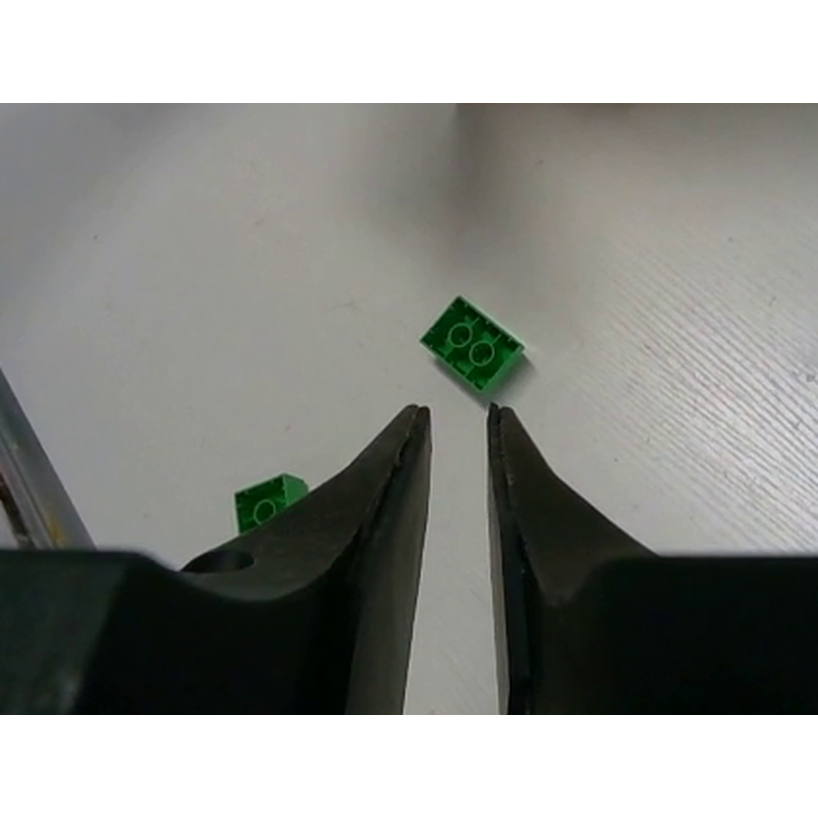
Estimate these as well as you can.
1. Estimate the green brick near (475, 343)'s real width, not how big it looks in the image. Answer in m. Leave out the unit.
0.035
